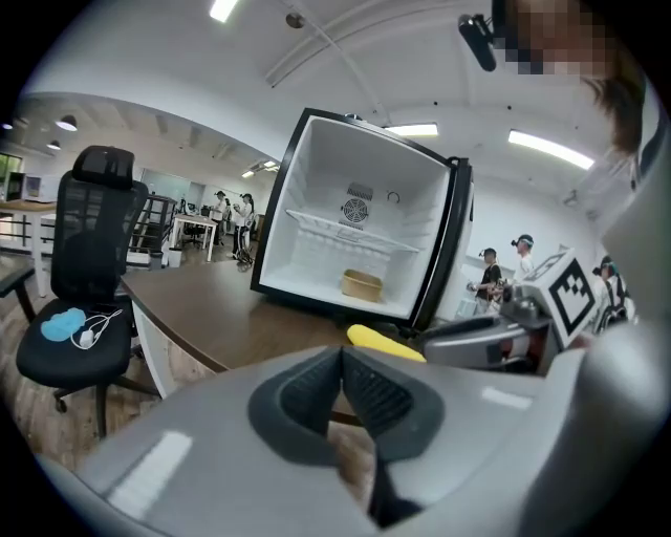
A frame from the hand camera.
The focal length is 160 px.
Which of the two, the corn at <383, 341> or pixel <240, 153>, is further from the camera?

I think pixel <240, 153>.

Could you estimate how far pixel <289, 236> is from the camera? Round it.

I'd say 46 cm.

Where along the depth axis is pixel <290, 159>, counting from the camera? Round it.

The depth is 31 cm.

